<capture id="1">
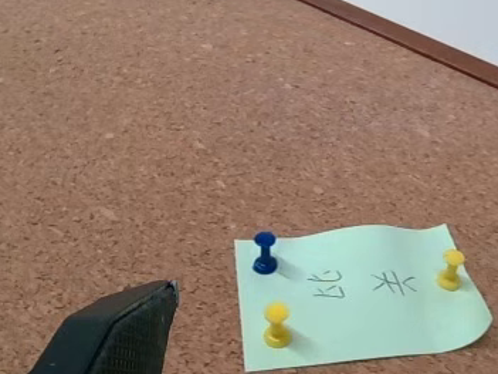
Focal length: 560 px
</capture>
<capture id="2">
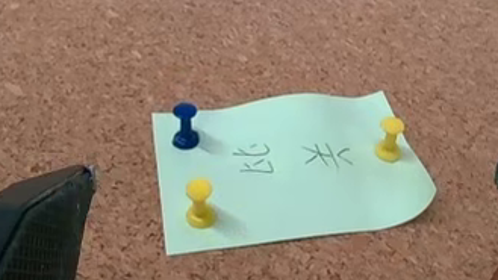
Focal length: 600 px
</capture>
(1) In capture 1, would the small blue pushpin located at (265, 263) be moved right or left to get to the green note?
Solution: right
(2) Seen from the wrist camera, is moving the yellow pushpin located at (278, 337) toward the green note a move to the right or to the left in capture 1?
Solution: right
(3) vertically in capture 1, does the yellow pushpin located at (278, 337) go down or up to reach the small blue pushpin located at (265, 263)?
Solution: up
